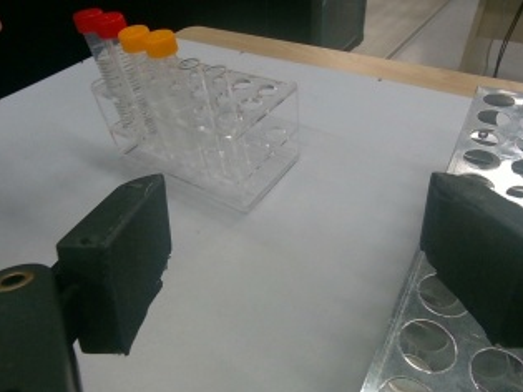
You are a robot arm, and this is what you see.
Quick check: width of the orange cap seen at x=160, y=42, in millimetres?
20mm
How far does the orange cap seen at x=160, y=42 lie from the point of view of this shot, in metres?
0.227m
